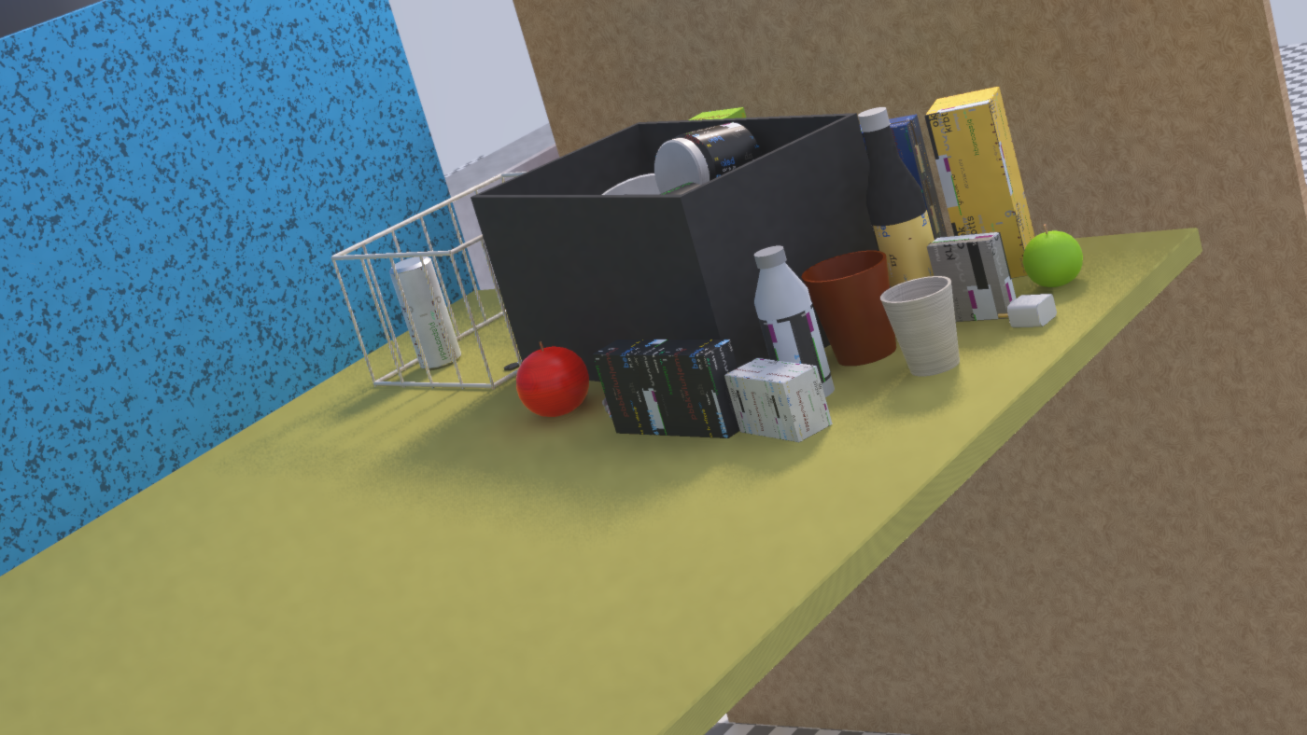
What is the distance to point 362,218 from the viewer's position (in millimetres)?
2883

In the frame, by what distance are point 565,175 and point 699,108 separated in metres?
0.507

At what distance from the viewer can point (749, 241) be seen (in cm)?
229.4

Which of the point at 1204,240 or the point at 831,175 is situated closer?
the point at 831,175

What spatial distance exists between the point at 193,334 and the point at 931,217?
0.890 m

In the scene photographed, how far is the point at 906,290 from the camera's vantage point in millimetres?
2221

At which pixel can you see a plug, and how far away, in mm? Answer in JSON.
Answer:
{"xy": [1031, 311], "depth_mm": 2230}

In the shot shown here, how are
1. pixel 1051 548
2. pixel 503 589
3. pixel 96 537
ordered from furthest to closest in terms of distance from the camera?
1. pixel 1051 548
2. pixel 96 537
3. pixel 503 589

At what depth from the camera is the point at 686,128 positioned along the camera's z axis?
8.519 ft

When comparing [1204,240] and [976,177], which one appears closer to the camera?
[976,177]

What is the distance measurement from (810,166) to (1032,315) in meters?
0.290

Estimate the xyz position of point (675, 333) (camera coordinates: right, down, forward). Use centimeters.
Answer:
(2.3, -3.6, 233.4)

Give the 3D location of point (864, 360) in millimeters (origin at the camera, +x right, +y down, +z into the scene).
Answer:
(216, -7, 2277)

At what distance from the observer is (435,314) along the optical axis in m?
2.697

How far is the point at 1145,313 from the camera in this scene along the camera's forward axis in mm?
2802

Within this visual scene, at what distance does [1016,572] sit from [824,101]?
2.325 ft

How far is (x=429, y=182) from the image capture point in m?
2.987

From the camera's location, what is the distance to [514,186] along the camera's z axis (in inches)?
100.73

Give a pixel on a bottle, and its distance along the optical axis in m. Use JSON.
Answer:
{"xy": [788, 315], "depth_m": 2.185}
